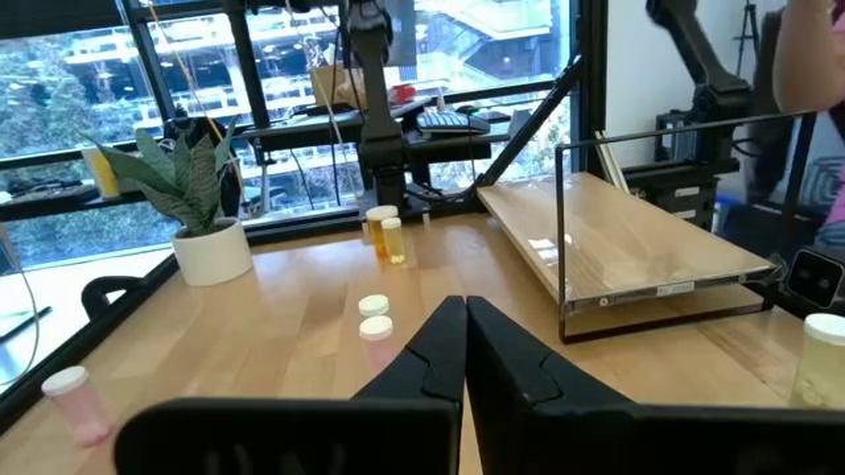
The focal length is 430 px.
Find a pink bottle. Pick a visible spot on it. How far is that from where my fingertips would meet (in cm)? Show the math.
Where the fingertips would meet: at (466, 316), depth ≈ 11.0 cm
Pink bottle: at (69, 389), depth ≈ 32.2 cm
Ahead = object depth - fingertip depth = 32.2 - 11.0 = 21.2 cm
Right of the fingertips ≈ -28.2 cm
Down from the fingertips ≈ 9.4 cm
Distance = √(ahead² + right² + down²) = √(21.2² + (-28.2)² + 9.4²) = 36.5 cm
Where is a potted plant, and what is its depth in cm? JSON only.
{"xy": [174, 176], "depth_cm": 56.5}
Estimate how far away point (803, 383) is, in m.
0.296
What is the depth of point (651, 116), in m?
3.064
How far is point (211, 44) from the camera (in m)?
2.584
